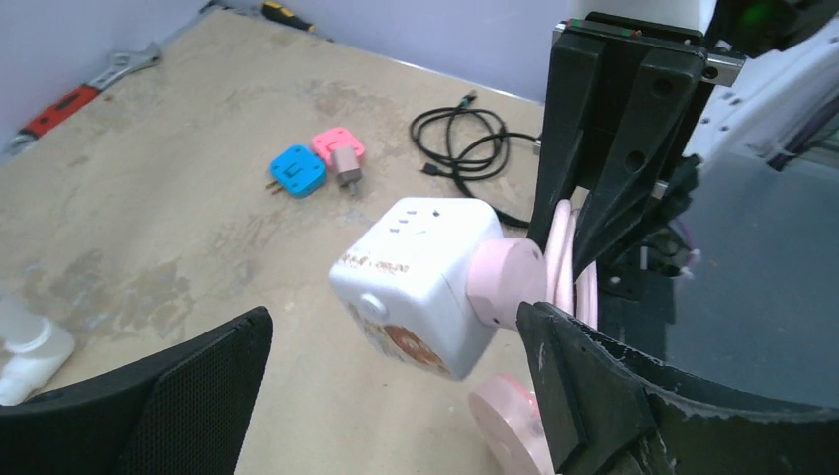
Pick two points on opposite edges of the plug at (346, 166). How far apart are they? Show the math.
Physical size ≈ 6.4 cm
Edges: (341, 146), (355, 195)
Size in the image = sqrt((355 - 341)^2 + (195 - 146)^2) = 51 px
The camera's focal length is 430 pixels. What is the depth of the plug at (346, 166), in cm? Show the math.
Distance = focal length * physical size / size in the image = 430 * 6.4 / 51 = 54.0 cm
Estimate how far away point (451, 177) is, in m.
0.591
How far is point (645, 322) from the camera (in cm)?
48.9
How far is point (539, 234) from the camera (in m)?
0.207
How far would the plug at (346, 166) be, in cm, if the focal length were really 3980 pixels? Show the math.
Distance = focal length * physical size / size in the image = 3980 * 6.4 / 51 = 499.5 cm
